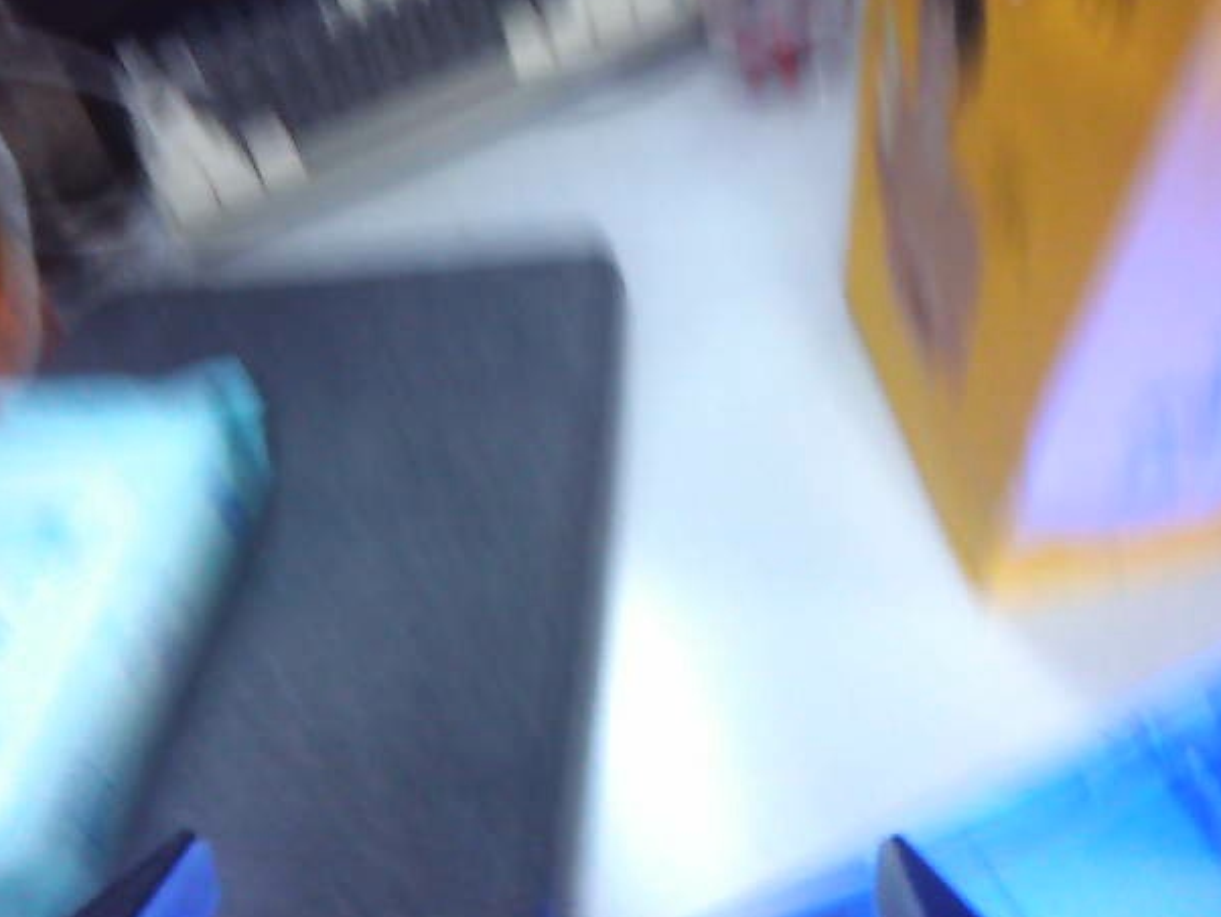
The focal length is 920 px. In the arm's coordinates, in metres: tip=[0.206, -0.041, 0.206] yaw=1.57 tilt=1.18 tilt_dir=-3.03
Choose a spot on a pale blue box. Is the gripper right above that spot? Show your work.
Pale blue box: at (86, 579)
Where the gripper would land: below the picture
Error right in the picture: about -0.195 m
Error up in the picture: about 0.123 m
Picture right, in the arm's axes = (cos(yaw), sin(yaw)) = (cos(1.57), sin(1.57)) = (0.001, 1.000)
Picture up, in the arm's axes = (-sin(yaw), cos(yaw)) = (-1.000, 0.001)
Move = error right * picture right + error up * picture up = -0.195 * (0.001, 1.000) + 0.123 * (-1.000, 0.001) = (-0.123, -0.195) m
Goal = tip + move = (0.206, -0.041) + (-0.123, -0.195) = (0.083, -0.236) m
Distance to move = sqrt((-0.123)^2 + (-0.195)^2) = 0.231 m
Lined up (within 0.02 m)? 0.231 >= 0.02, so no
